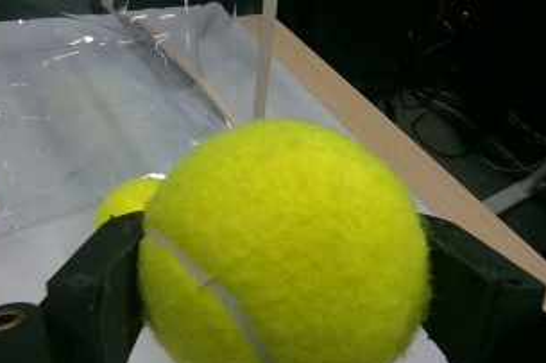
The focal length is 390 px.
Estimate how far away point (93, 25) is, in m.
0.429
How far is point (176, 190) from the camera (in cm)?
7.9
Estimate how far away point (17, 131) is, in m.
0.322
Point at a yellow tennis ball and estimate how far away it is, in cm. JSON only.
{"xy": [283, 260], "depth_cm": 6.8}
